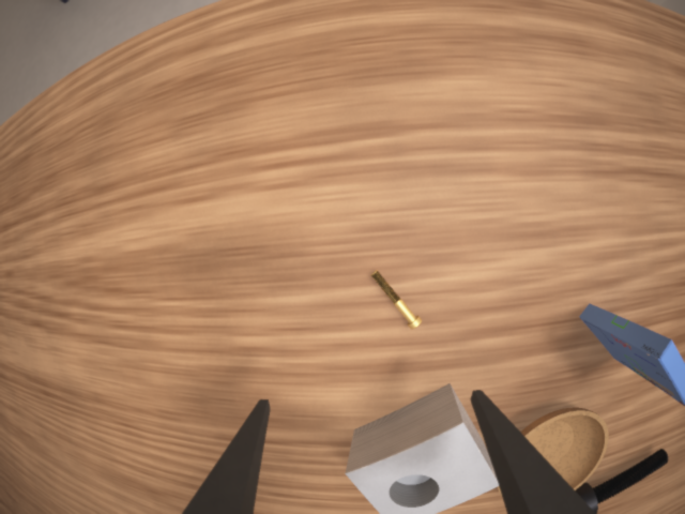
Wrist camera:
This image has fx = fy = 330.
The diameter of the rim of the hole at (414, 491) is 1.0 inches.
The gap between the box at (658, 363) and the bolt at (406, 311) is 3.9 inches.
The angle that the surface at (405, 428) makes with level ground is 90°.
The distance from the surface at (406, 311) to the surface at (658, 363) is 5.1 inches.
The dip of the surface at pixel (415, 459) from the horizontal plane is 0°.
